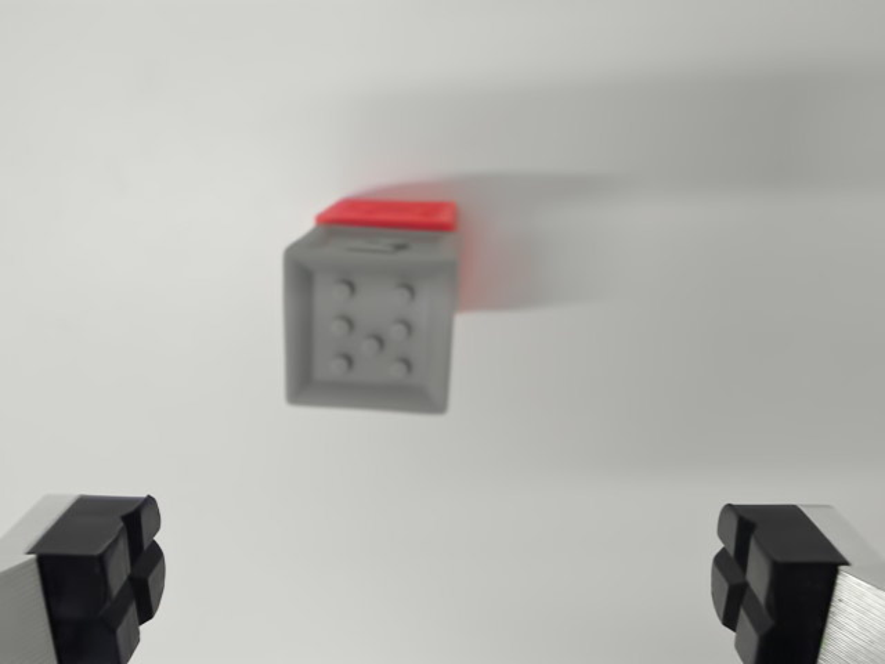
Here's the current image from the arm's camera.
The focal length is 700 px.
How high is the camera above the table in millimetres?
It's 327 mm up.
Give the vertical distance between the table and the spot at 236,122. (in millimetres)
Its height is 0 mm.
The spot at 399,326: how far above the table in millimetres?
It's 103 mm up.
